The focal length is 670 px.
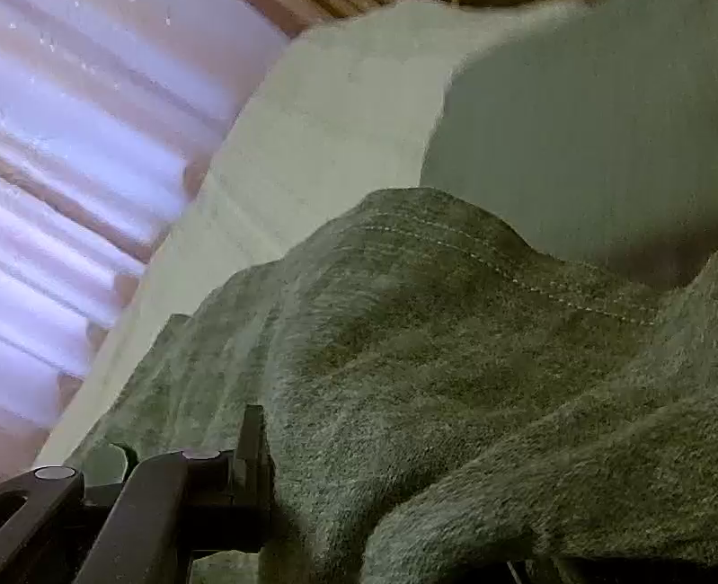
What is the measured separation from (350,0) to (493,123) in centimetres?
160.3

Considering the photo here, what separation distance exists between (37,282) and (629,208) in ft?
5.927

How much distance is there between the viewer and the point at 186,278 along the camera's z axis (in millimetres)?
1193

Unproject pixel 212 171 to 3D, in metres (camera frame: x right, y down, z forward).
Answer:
(-0.301, -0.249, 1.341)

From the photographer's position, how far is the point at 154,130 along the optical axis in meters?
1.780

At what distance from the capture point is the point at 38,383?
1.882 meters

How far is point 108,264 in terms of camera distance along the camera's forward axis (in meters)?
1.863

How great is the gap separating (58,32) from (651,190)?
5.560 ft

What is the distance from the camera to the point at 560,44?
1.409 feet

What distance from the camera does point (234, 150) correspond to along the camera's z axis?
4.229 ft

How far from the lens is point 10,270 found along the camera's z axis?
1740 mm

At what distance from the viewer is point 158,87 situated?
174.1 cm

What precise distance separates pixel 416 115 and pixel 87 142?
1224 mm

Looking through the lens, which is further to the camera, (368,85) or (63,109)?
(63,109)

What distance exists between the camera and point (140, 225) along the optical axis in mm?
1867

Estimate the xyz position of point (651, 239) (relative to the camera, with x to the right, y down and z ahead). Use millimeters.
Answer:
(151, -25, 319)

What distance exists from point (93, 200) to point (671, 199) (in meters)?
1.735

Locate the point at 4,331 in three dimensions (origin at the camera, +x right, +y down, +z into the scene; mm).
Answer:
(-1047, 128, 1788)
